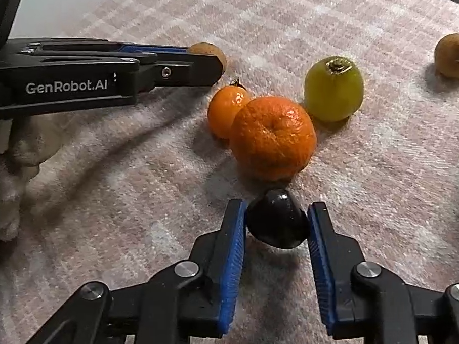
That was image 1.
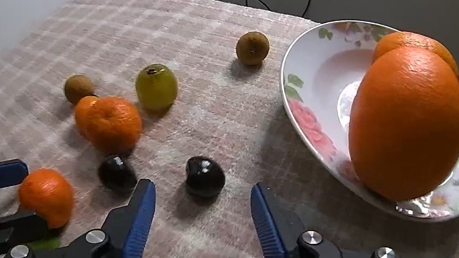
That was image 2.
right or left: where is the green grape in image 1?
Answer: right
